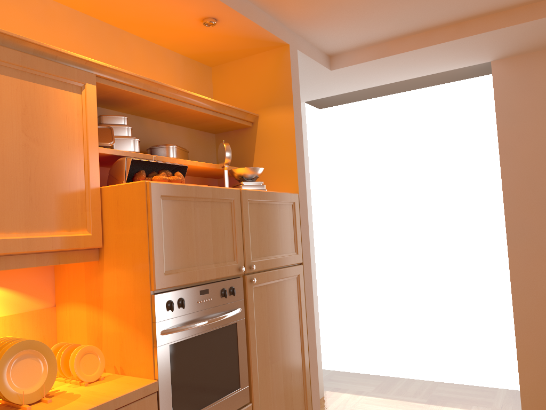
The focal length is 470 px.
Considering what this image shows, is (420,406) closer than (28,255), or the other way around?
(28,255)

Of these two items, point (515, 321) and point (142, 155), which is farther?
point (515, 321)

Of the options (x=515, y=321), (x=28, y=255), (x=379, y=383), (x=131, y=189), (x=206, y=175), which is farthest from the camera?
(x=379, y=383)

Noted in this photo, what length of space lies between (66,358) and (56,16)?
1520mm

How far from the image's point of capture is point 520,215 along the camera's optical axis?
10.8 feet

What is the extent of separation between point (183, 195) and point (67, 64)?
0.68 meters

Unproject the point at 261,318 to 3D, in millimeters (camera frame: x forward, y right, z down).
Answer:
(2378, -58, 573)

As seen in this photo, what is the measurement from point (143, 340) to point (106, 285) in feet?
0.93

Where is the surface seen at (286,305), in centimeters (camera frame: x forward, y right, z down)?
(260, 7, 55)

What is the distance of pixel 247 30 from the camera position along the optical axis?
2624 millimetres

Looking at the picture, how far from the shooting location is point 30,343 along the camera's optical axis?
5.27ft

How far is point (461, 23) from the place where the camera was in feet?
9.62

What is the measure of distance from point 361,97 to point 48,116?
10.8 feet

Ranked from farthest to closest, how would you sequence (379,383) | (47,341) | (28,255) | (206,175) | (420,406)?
(379,383), (420,406), (206,175), (47,341), (28,255)

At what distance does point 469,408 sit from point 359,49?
2.87 m

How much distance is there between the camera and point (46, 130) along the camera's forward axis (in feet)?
5.72

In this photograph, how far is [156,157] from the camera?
2246 mm

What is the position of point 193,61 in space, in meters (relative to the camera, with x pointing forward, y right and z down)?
(3.01, -0.51, -0.91)

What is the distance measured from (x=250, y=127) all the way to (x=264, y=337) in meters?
1.31

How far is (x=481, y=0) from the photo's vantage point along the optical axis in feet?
8.70

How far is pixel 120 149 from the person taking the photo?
2.18 m

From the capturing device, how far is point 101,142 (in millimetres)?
2050

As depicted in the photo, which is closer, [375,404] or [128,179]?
[128,179]
